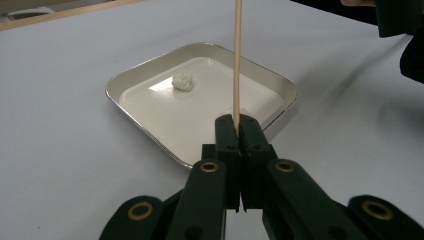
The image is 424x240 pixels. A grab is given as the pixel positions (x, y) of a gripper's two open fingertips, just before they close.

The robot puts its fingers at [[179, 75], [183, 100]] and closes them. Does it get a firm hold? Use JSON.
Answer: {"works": true}

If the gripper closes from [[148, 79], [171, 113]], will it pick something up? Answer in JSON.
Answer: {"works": false, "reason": "misses"}

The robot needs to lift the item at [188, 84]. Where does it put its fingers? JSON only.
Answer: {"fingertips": [[154, 89], [209, 82]]}

